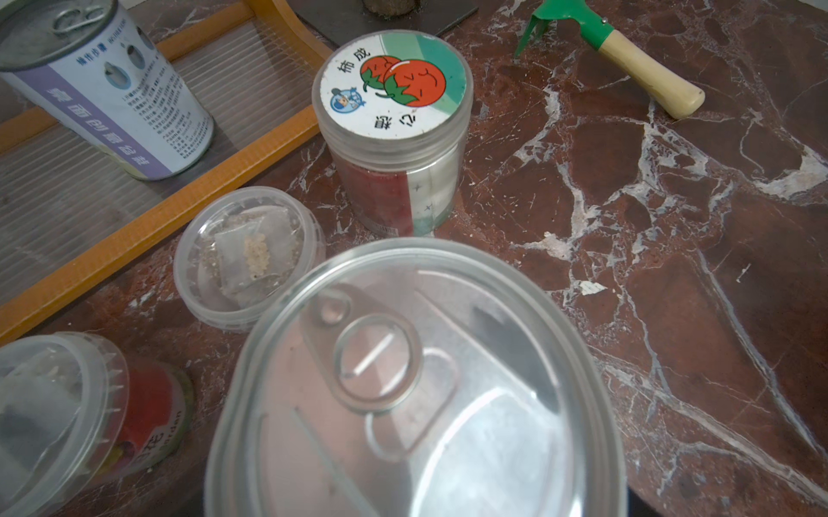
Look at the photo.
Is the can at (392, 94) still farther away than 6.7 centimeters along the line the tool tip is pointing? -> yep
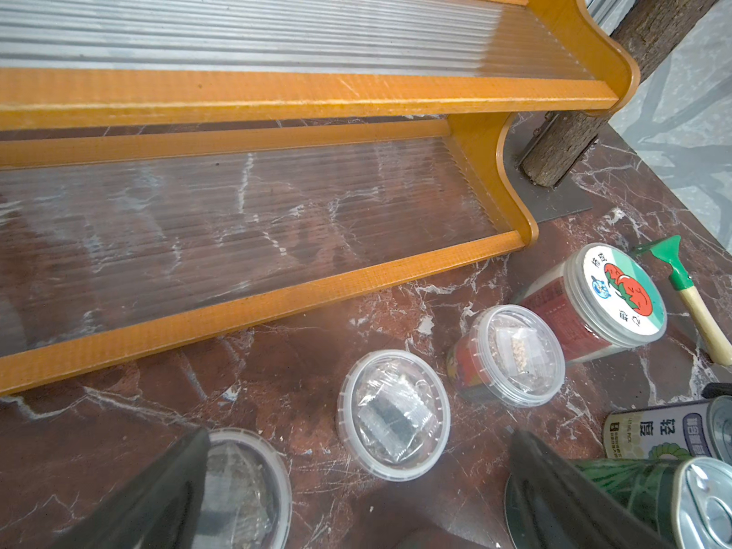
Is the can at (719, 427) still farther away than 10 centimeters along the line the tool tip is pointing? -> nope
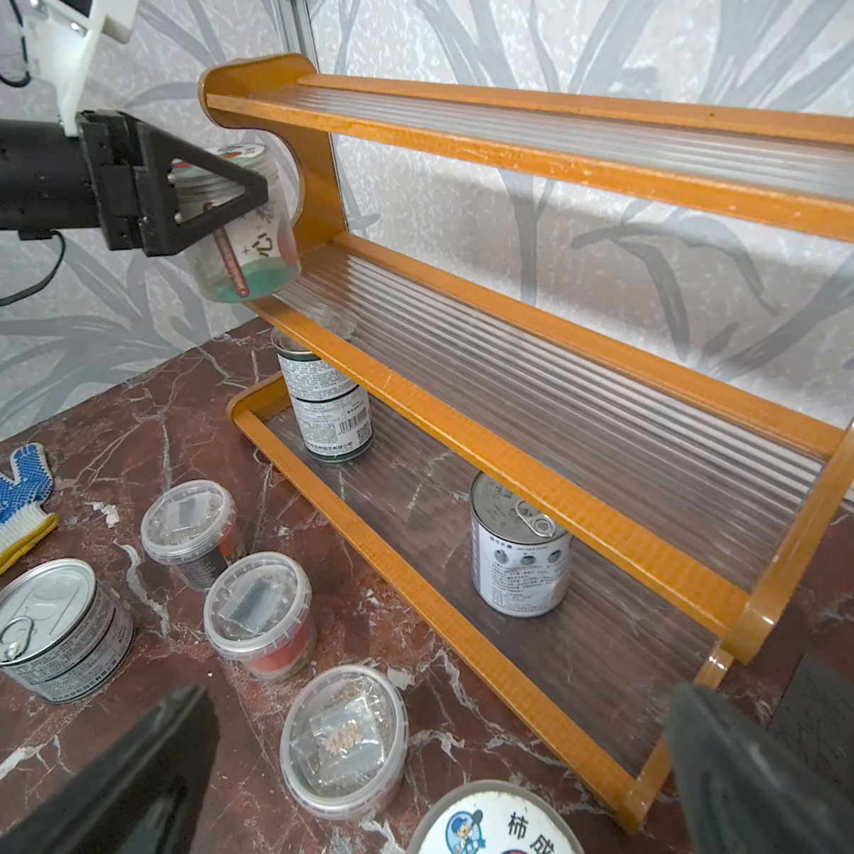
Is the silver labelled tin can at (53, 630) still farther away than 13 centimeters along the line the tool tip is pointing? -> yep
